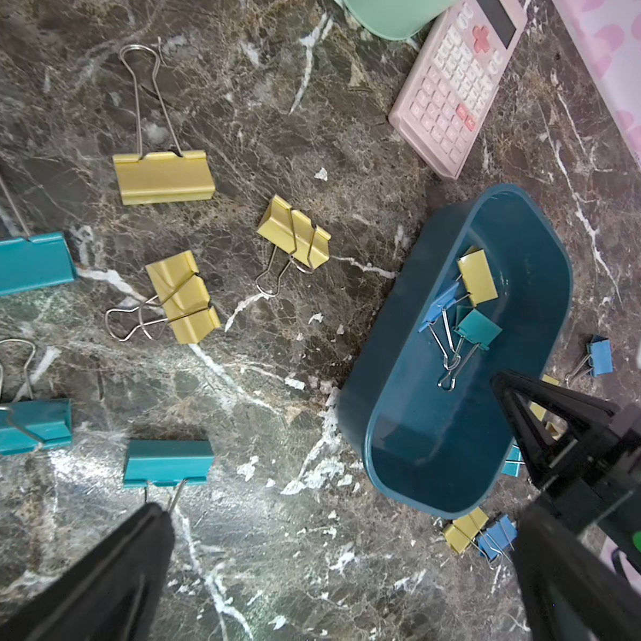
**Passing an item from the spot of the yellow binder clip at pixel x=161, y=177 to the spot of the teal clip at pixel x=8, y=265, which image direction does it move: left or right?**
Left.

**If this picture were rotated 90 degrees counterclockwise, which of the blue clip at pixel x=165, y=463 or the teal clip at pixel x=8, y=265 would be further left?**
The teal clip.

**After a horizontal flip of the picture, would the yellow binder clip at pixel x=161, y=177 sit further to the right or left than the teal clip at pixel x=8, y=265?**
Left.

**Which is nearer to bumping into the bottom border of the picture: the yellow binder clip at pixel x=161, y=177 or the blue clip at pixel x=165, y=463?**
The blue clip.

